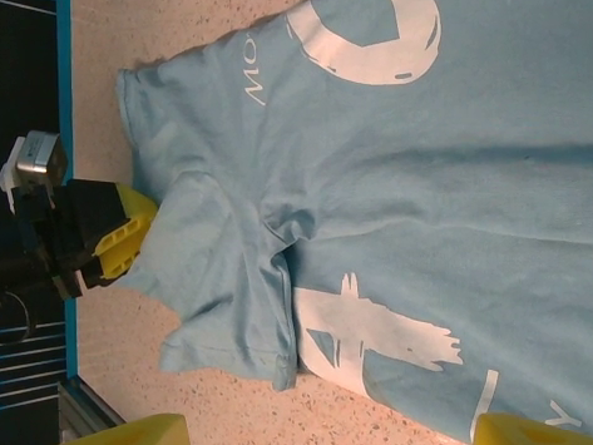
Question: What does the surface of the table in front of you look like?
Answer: It is a pale, pinkish surface covered in small speckles.

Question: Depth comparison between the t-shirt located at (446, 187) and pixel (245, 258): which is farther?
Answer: I think pixel (245, 258).

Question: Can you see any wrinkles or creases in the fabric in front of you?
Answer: Yes, the fabric has several visible wrinkles and creases.

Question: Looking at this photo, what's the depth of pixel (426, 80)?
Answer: That's 22.2 cm.

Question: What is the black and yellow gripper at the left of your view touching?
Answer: The blue fabric

